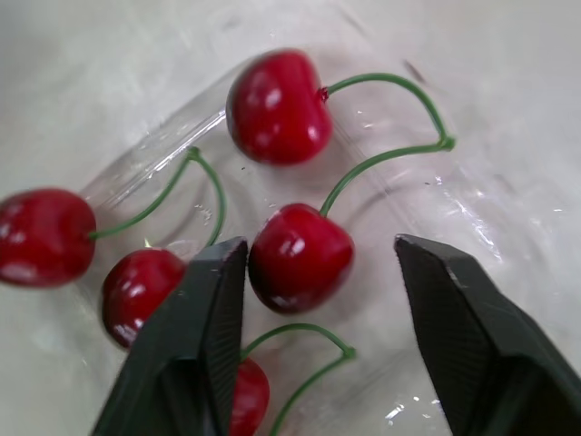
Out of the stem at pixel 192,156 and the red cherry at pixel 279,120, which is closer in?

The red cherry

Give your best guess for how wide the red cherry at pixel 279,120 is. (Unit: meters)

0.030 meters

